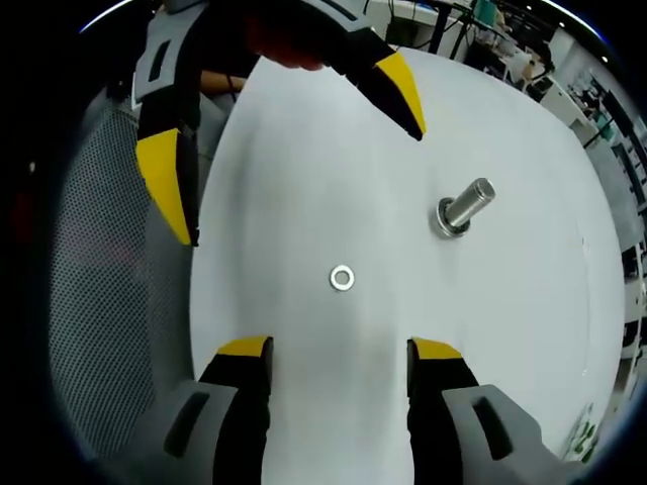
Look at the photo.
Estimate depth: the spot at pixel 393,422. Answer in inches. Roughly 5.0 in
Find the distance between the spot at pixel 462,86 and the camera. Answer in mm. Roughly 263 mm
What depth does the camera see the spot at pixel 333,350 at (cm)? Roughly 14.7 cm
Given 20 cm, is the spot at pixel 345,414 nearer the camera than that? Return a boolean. True
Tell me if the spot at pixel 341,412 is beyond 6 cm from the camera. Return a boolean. True
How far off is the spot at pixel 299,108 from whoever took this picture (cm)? Roughly 22.0 cm
